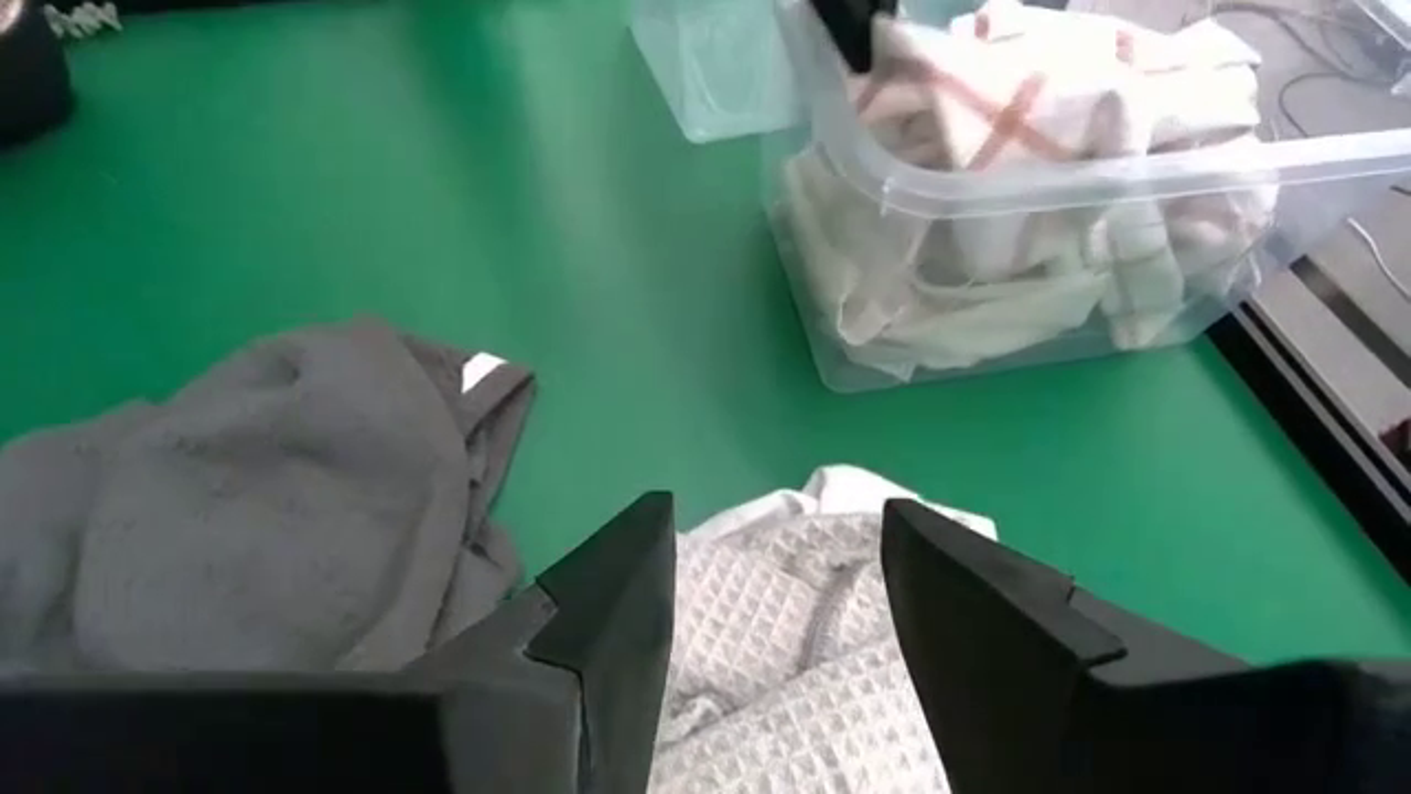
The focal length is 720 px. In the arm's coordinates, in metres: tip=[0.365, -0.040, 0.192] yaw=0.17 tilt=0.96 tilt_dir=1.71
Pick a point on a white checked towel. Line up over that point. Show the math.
White checked towel: at (790, 709)
Going straight down, the gripper lands at: (729, 705)
Error right in the image ≈ 0.017 m
Error up in the image ≈ -0.002 m
Image right, in the arm's axes = (cos(yaw), sin(yaw)) = (cos(0.17), sin(0.17)) = (0.986, 0.169)
Image up, in the arm's axes = (-sin(yaw), cos(yaw)) = (-0.169, 0.986)
Move = error right × image right + error up × image up = 0.017 × (0.986, 0.169) + (-0.002) × (-0.169, 0.986) = (0.017, 0.001) m
Goal = tip + move = (0.365, -0.040) + (0.017, 0.001) = (0.382, -0.039) m
Length of the move = √(0.017² + 0.001²) = 0.017 m
Lined up to begin with (within 0.02 m)? 0.017 < 0.02, so yes
